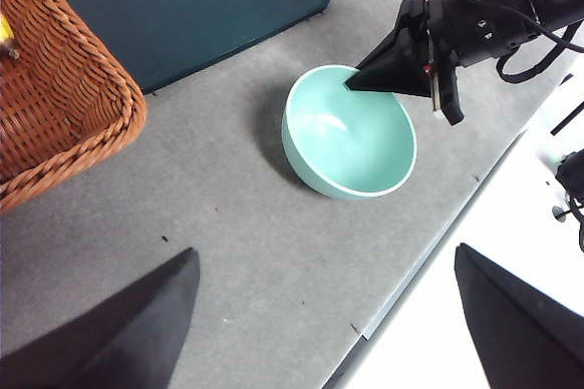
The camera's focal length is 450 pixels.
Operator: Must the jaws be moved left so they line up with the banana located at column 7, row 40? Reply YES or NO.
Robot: YES.
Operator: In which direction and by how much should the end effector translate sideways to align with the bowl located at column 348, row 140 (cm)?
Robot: Probably 1.8 cm right.
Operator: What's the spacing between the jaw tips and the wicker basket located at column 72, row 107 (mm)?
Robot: It's 276 mm.
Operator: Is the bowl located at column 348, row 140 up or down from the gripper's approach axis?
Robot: To aim directly at the bowl located at column 348, row 140, the end effector must shift, in its own frame, down.
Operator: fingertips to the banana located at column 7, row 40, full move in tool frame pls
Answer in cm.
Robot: The gripper should go 21.2 cm left, 3.3 cm up and 20.0 cm forward.
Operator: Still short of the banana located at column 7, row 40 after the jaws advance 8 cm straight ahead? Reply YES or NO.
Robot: YES.
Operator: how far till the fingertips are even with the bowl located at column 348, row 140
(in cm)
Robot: Something like 30.9 cm.
